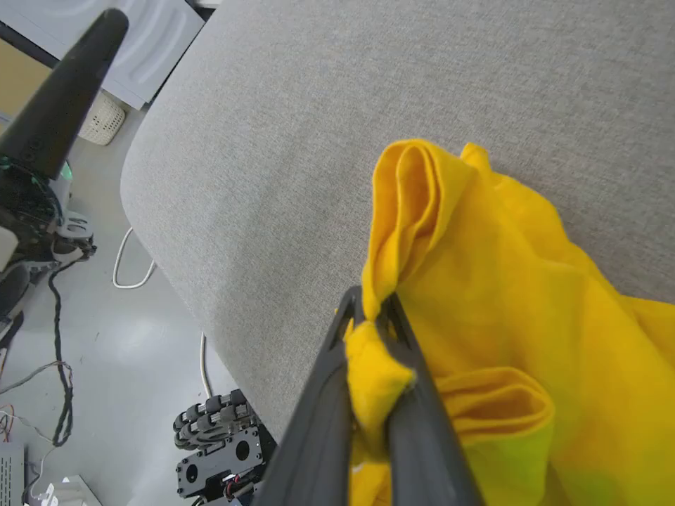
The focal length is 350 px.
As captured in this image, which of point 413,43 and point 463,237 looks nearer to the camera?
point 463,237

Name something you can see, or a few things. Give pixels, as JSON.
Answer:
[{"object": "garment", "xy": [521, 281]}, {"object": "floor", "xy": [134, 337]}]

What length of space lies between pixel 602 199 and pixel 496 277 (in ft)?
0.231

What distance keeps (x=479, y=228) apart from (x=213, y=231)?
248 millimetres

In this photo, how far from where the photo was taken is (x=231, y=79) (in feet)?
1.168

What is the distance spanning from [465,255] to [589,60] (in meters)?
0.134

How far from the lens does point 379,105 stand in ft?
0.731

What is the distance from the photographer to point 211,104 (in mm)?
366

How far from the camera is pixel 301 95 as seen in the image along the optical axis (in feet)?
0.899

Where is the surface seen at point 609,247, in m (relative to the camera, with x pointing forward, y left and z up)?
(0.130, -0.111, 0.002)

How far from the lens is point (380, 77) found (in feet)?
0.755

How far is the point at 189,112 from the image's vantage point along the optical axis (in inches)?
15.54

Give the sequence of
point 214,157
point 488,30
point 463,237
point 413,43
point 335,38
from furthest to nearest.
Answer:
1. point 214,157
2. point 335,38
3. point 413,43
4. point 488,30
5. point 463,237

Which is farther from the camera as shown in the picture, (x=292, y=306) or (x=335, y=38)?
(x=335, y=38)

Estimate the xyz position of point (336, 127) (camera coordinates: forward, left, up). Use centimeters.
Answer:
(24.0, 0.1, 8.7)

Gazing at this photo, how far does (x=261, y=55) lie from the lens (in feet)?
1.101

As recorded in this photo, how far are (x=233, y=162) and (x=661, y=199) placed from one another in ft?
0.966

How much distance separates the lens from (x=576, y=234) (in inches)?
5.43
